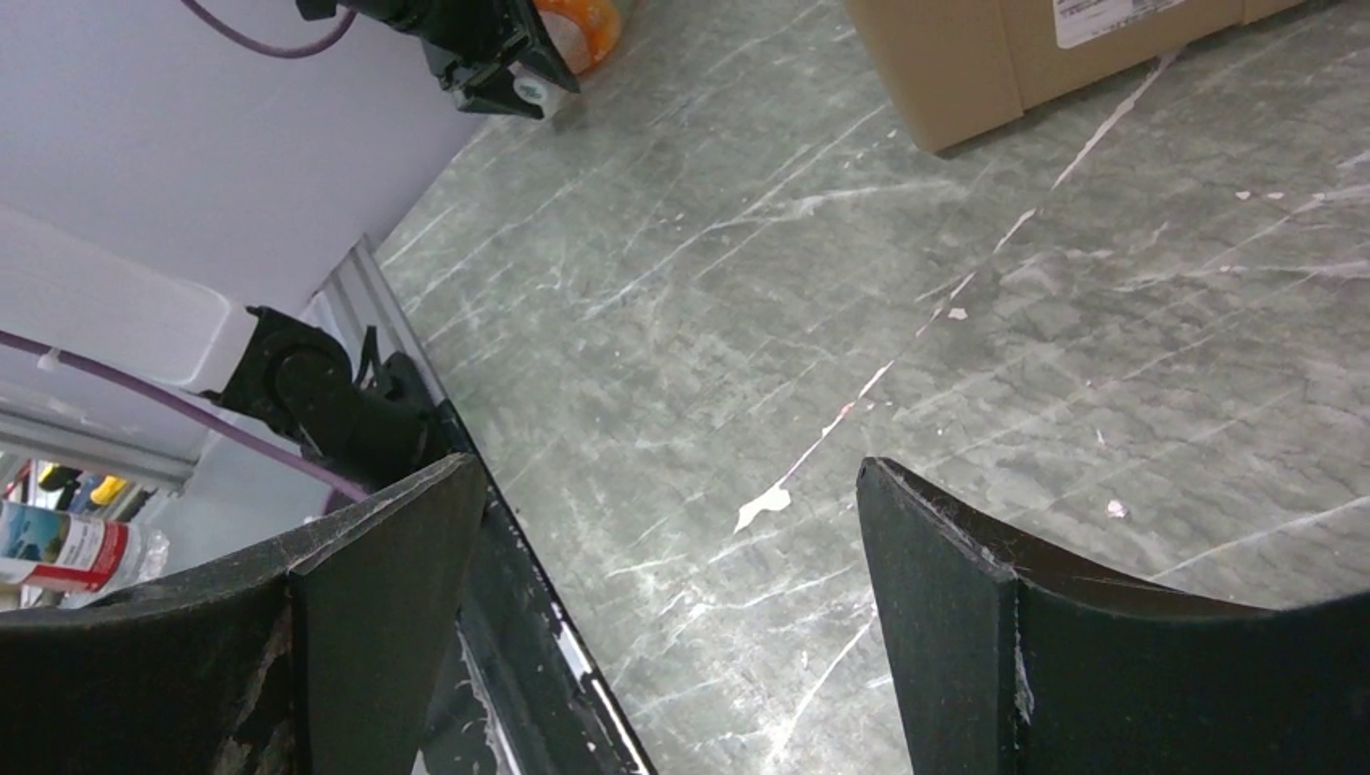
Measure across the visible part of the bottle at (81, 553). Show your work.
Actual span ≈ 6.3 cm
Opposite edges: (76, 591), (86, 516)
Span in pixels = √((86 − 76)² + (591 − 516)²) = 76 px
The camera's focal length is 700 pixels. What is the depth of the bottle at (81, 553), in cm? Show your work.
Depth = focal length × actual span ÷ span in pixels = 700 × 6.3 ÷ 76 = 58.0 cm
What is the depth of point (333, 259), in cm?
69.9
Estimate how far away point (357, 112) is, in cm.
63.0
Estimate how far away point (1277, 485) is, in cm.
24.6
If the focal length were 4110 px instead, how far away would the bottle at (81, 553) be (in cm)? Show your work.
Depth = focal length × actual span ÷ span in pixels = 4110 × 6.3 ÷ 76 = 340.7 cm
